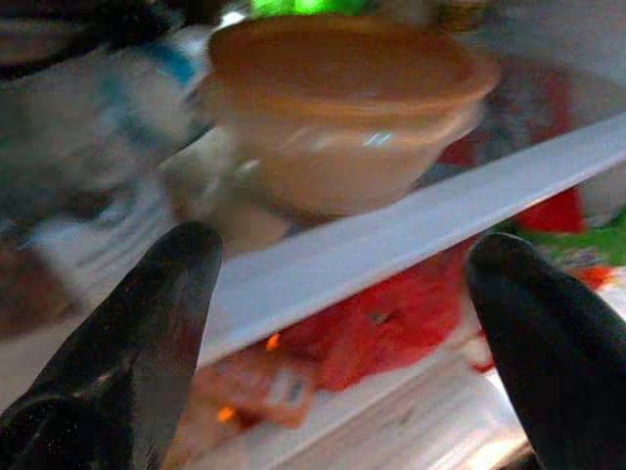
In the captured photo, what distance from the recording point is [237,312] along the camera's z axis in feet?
0.507

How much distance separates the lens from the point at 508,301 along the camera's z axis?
0.082 m

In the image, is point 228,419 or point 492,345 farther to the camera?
point 228,419

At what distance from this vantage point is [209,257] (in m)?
0.090

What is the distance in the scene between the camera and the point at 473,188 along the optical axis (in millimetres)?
236

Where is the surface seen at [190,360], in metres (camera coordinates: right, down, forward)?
(-0.026, 0.026, 0.081)

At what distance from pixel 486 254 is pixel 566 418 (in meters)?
0.039

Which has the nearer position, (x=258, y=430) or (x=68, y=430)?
(x=68, y=430)

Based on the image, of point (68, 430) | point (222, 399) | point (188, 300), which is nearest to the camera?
point (68, 430)

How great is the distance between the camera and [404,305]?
1.154 ft

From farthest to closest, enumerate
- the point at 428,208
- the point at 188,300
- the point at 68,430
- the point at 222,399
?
1. the point at 222,399
2. the point at 428,208
3. the point at 188,300
4. the point at 68,430

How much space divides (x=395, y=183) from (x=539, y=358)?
0.124 metres

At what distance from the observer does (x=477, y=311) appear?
0.324ft

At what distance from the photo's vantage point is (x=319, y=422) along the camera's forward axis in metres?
0.359

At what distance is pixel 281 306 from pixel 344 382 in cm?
23.3

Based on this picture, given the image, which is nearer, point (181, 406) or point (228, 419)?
point (181, 406)

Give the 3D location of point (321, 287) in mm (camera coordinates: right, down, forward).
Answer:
(2, 23, 171)

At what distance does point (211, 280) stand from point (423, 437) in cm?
69.8

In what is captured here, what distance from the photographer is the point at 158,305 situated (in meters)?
0.066

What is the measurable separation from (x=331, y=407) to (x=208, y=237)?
0.317 m

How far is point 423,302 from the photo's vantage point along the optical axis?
355 mm

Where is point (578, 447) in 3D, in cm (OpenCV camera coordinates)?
(4.2, 3.5, 6.4)

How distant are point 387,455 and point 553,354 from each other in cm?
66.4
